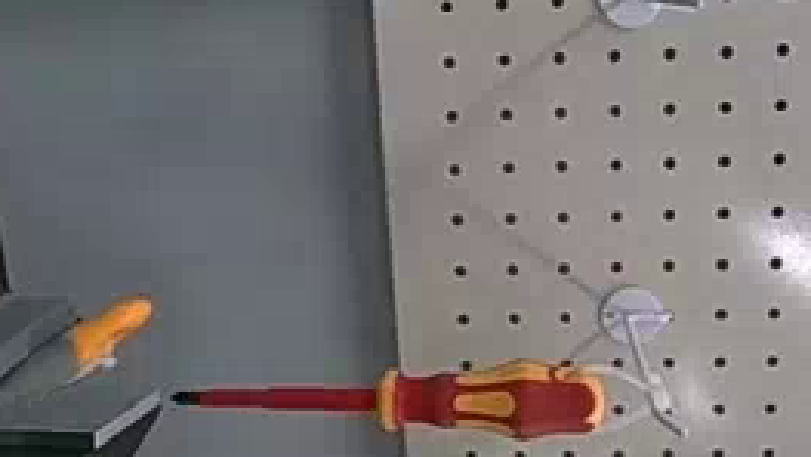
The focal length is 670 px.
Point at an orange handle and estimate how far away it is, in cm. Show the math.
Location: (525, 399)
Endpoints: (377, 401), (602, 401)
Span in the image = 602 - 377 = 225 px
Physical span: about 9.9 cm
Distance from the camera = focal length * physical span / span in the image = 670 * 9.9 / 225 = 29.5 cm
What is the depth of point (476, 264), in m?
0.38
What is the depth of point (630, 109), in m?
0.35
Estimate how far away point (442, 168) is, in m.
0.37
